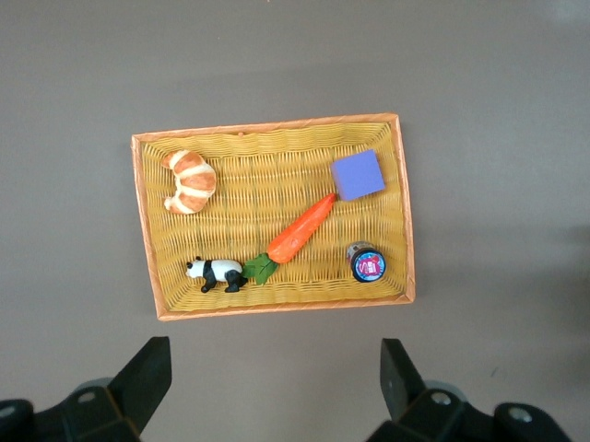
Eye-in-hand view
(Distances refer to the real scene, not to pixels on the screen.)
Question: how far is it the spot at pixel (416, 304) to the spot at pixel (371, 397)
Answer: About 0.18 m

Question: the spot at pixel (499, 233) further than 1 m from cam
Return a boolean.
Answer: False

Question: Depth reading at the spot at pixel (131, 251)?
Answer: About 0.60 m

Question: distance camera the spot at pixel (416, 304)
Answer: About 0.60 m

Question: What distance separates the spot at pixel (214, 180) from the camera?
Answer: About 0.56 m

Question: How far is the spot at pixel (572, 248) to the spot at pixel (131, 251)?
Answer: About 0.74 m

